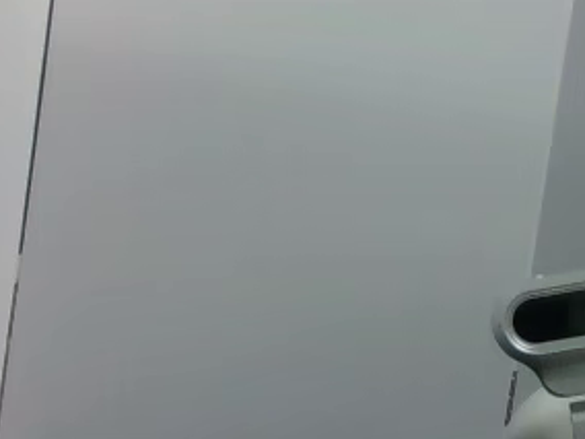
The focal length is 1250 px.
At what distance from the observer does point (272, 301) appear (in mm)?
945

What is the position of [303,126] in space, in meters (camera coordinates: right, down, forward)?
(0.008, -0.068, 0.925)

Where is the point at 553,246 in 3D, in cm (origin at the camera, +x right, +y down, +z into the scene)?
(28.3, 2.9, 135.1)

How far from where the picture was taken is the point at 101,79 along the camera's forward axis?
3.087ft

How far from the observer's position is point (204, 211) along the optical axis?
94.2cm

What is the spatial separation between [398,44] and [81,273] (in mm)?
294

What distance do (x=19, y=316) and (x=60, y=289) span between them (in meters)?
0.04

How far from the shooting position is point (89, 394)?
965 millimetres

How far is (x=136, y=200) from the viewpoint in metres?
0.95

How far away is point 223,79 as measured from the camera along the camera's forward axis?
3.048ft

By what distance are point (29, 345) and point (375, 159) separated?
0.984 feet

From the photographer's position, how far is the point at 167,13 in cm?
92.8

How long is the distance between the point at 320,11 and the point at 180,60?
4.32 inches

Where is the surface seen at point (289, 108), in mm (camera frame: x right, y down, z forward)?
(-2, -82, 925)

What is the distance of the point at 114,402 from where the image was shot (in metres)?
0.96

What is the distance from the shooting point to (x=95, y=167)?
949mm

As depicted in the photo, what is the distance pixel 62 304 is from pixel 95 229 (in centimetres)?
6.3

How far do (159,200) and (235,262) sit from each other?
0.07m
